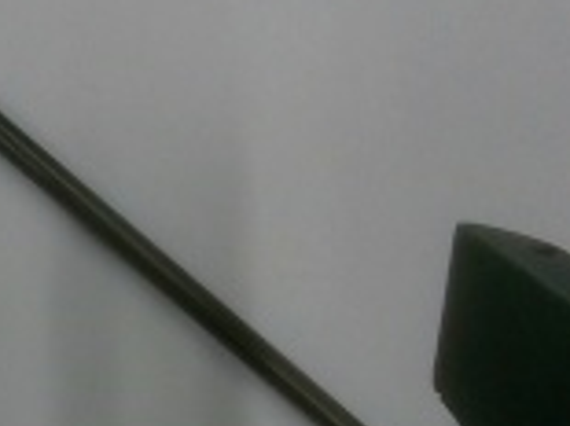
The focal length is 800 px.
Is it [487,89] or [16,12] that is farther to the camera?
[487,89]

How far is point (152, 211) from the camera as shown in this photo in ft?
0.478

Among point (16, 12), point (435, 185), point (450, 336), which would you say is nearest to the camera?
point (450, 336)

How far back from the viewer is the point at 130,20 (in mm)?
147

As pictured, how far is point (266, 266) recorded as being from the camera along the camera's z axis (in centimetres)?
15.2

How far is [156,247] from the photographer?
145 millimetres

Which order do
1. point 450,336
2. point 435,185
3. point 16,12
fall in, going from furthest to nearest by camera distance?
point 435,185 > point 16,12 > point 450,336

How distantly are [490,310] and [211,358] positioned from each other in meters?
0.063

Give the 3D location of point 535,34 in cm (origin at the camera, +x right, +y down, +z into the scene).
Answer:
(4.8, -3.6, 17.4)

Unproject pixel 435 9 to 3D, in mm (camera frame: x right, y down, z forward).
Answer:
(28, -40, 167)

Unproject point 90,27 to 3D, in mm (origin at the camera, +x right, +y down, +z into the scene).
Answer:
(-36, -34, 144)

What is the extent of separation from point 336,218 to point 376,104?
0.024 m

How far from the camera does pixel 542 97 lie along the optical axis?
174mm

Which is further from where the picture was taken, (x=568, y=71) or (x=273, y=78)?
(x=568, y=71)

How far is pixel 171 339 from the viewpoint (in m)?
0.145

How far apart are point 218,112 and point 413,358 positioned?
0.060 metres

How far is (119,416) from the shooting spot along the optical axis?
0.141m

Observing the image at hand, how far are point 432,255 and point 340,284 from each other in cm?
2.0

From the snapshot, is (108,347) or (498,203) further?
(498,203)

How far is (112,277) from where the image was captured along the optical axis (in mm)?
142

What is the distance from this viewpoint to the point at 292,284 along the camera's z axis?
0.504 feet

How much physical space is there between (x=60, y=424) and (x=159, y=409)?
1.8 centimetres
